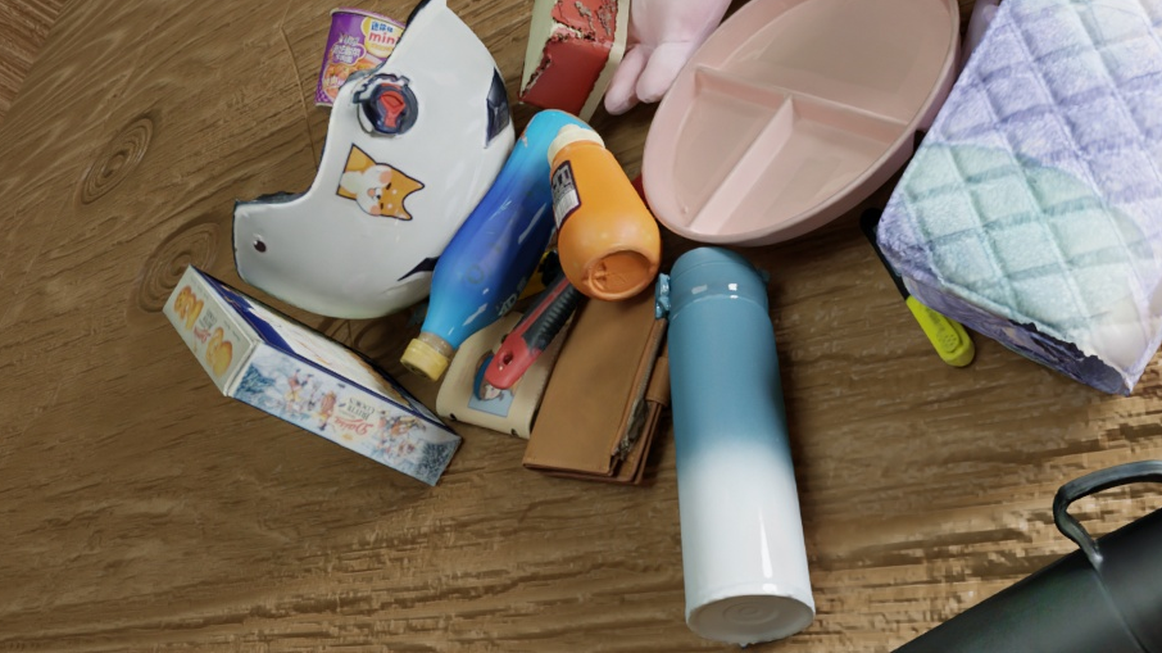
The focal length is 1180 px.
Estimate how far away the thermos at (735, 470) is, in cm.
64.6
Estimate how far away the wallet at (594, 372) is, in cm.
75.6
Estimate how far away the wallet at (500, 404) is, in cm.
84.4
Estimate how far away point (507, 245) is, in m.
0.827
